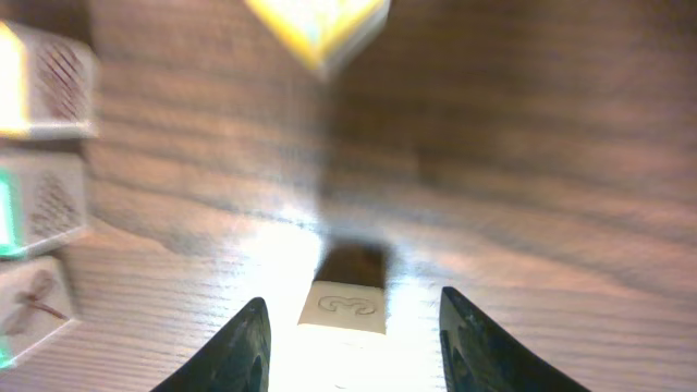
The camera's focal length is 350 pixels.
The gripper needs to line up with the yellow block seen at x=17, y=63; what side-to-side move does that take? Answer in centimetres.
left by 9.5
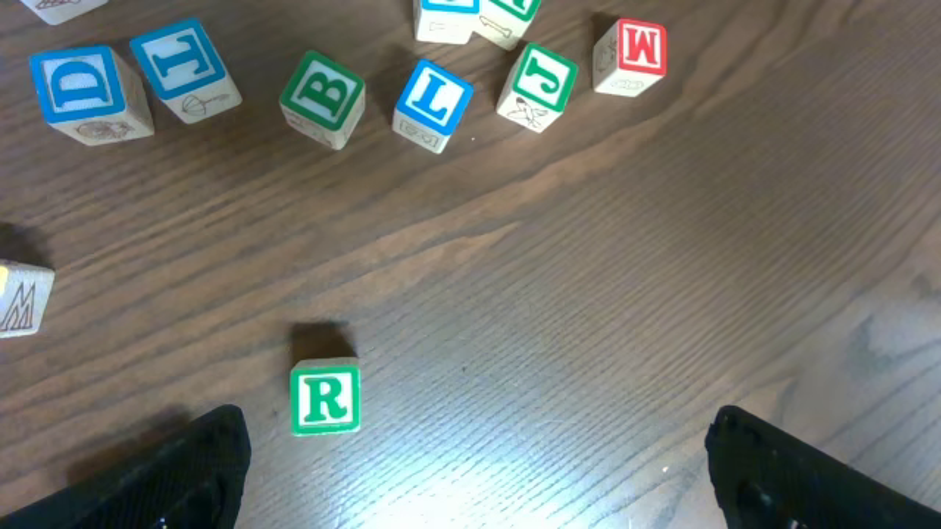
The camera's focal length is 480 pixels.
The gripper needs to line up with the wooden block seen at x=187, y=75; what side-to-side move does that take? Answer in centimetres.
left by 12.6
